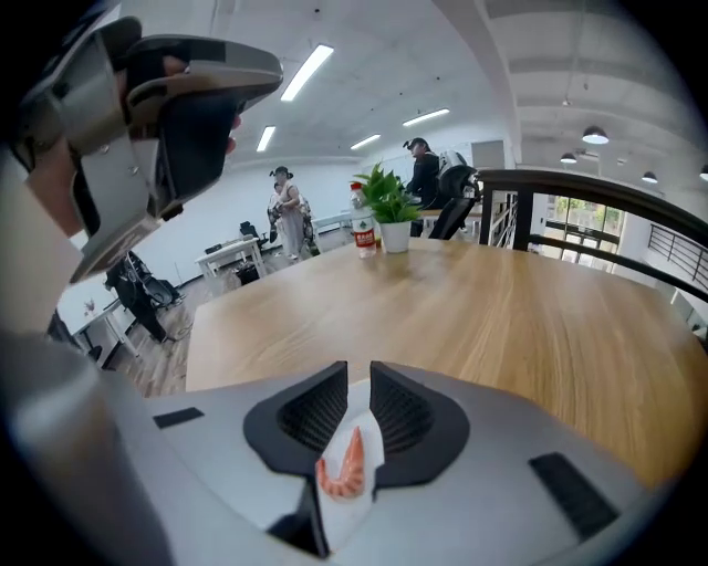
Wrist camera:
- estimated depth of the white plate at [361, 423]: 13.5 cm
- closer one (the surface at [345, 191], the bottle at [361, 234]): the bottle at [361, 234]
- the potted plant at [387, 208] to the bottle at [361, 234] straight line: 12.2 cm
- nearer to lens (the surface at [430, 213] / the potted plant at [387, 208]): the potted plant at [387, 208]
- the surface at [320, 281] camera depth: 45.4 cm
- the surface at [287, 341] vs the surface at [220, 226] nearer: the surface at [287, 341]
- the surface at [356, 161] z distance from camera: 626.8 cm
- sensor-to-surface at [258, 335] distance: 27.8 cm
